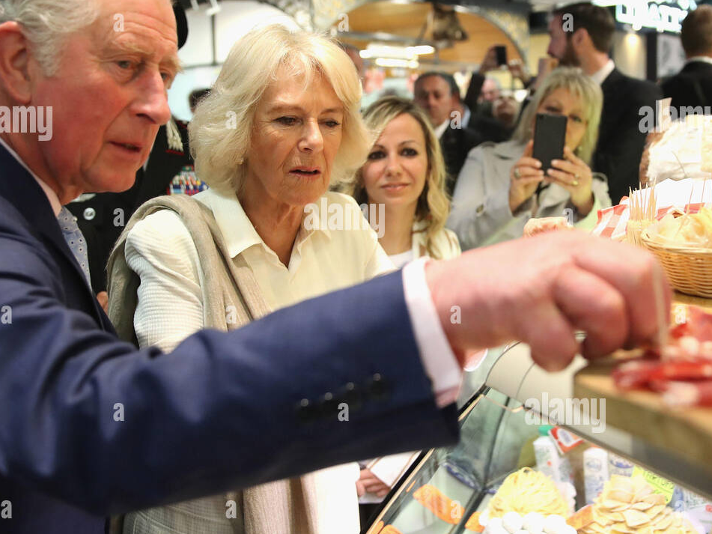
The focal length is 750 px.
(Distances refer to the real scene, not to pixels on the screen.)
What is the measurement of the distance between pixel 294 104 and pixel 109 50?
3.81 ft

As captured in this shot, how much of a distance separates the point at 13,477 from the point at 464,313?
1.45ft

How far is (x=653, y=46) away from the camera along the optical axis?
38.2 feet

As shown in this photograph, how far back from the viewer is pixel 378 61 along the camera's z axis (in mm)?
11709

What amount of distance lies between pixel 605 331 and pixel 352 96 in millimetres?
1803

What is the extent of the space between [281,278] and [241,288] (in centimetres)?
29

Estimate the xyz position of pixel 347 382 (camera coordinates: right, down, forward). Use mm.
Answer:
(-7, 102, 665)

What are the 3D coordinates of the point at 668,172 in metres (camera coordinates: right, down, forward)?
(0.81, -0.24, 1.95)

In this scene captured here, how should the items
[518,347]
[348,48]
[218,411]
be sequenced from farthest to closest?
[348,48] > [518,347] > [218,411]

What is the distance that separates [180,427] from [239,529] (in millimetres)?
1140

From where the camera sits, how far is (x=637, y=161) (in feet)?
13.1

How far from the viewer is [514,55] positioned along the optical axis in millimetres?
12762

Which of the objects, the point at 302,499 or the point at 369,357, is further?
the point at 302,499

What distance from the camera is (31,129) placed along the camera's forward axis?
3.59ft

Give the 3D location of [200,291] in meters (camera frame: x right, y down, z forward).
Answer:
(-0.39, 0.06, 1.86)

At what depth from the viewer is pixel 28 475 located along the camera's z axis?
0.68 metres

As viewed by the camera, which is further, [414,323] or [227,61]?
[227,61]

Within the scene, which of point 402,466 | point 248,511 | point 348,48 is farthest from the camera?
point 348,48

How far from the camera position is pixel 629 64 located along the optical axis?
1218cm

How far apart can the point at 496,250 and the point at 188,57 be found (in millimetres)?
10623

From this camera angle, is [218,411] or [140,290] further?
[140,290]

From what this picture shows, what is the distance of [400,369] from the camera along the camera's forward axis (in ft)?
2.18

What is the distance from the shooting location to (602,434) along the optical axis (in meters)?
0.76
